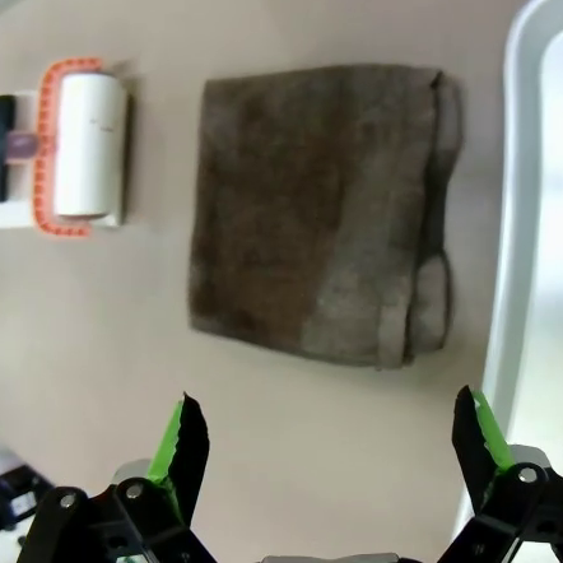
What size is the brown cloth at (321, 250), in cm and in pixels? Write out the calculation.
Real size ≈ 16.3 cm
Opposite edges: (315, 357), (333, 68)
Apparent size = √((333 − 315)² + (357 − 68)²) = 290 px
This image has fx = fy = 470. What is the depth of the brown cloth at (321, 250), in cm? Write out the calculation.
Distance = focal length × real size / apparent size = 470 × 16.3 / 290 = 26.4 cm
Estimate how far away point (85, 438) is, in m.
0.416
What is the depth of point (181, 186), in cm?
31.6
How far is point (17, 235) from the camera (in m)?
0.438
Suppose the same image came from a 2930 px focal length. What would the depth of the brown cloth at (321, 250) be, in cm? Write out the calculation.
Distance = focal length × real size / apparent size = 2930 × 16.3 / 290 = 164.7 cm
